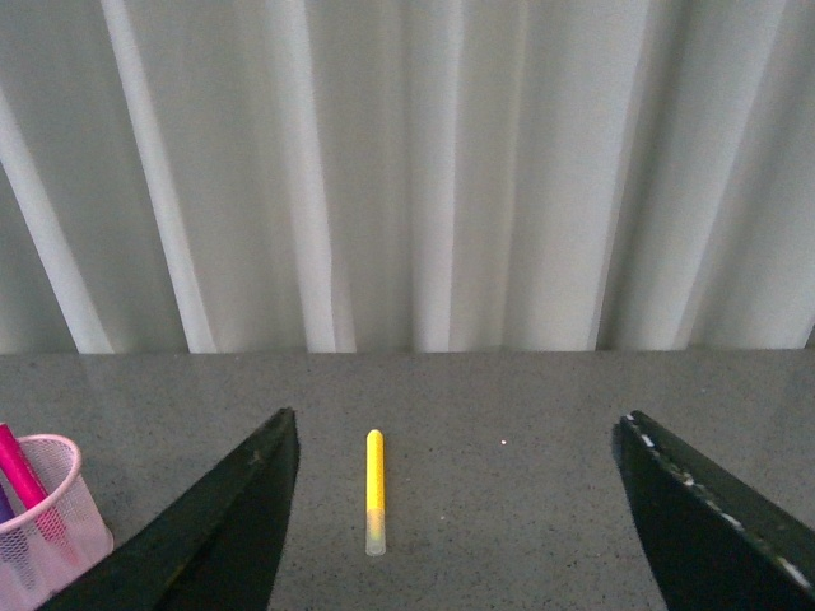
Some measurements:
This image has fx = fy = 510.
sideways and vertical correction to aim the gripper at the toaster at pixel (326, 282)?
No toaster in view, so I can't say.
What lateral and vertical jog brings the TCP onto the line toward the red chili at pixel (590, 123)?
I don't see any red chili in this image.
